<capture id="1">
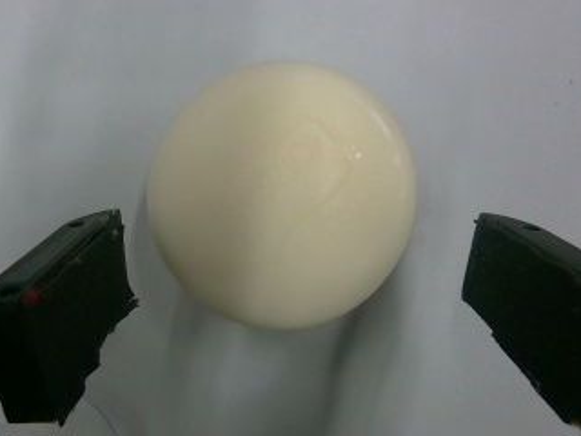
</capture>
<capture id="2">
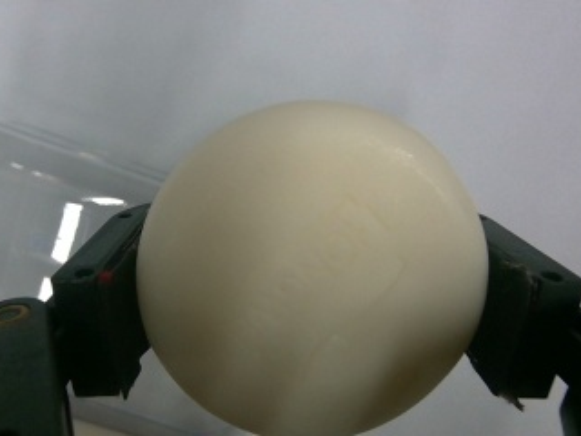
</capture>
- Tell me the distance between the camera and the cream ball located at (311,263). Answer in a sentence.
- The camera depth at the cream ball located at (311,263) is 6.7 cm.
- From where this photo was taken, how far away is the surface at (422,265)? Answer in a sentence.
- The surface at (422,265) lies at roughly 6.9 cm from the camera.
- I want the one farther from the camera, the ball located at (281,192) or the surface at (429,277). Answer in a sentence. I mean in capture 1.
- Of the ball located at (281,192) and the surface at (429,277), the one with the larger depth is the surface at (429,277).
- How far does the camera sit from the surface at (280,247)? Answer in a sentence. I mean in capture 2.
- Measured from the camera, the surface at (280,247) is 6.7 cm away.
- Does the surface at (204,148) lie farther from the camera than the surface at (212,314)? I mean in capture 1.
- No.
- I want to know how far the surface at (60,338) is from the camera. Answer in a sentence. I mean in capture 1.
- The surface at (60,338) appears at a camera distance of 6.5 cm.
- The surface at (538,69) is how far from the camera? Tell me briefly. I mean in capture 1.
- The camera depth at the surface at (538,69) is 13.3 cm.
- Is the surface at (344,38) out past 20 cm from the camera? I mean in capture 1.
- No.
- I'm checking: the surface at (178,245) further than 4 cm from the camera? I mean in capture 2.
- Yes.
